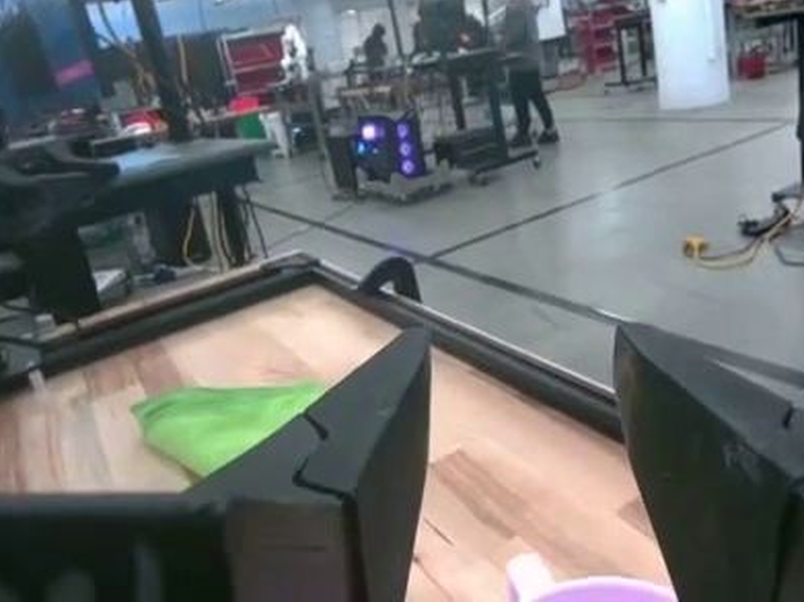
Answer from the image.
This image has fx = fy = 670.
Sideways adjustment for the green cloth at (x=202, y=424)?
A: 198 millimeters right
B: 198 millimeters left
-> B
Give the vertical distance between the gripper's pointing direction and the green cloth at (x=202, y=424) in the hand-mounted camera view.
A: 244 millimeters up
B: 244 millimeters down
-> B
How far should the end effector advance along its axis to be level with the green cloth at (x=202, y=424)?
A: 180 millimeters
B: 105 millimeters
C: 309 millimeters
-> C
